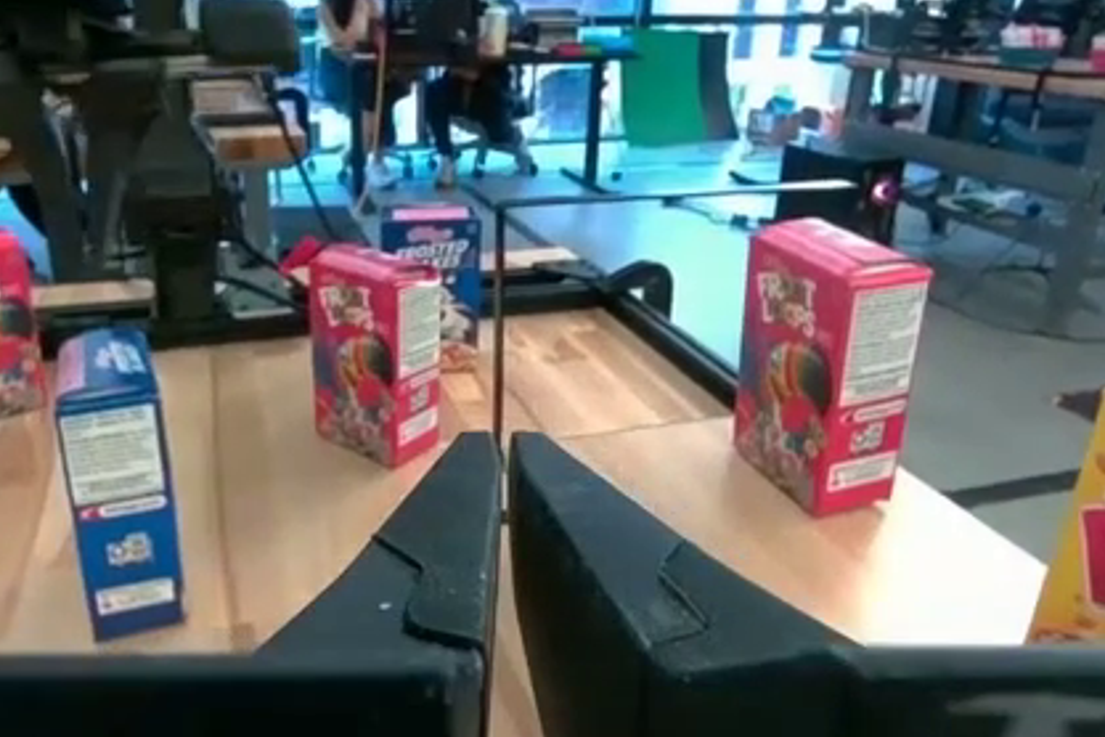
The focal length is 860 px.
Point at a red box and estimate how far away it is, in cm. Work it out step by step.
Pixel: (833, 306)
Edges: (798, 502), (845, 230)
Apparent span = √((845 - 798)² + (502 - 230)²) = 276 px
Real span ≈ 13.0 cm
Depth = focal length × real span / apparent span = 860 × 13.0 / 276 = 40.5 cm
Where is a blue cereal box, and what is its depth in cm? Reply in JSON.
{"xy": [109, 417], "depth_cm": 35.1}
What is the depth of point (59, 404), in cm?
34.6
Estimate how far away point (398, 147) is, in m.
4.446
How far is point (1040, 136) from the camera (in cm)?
329.2
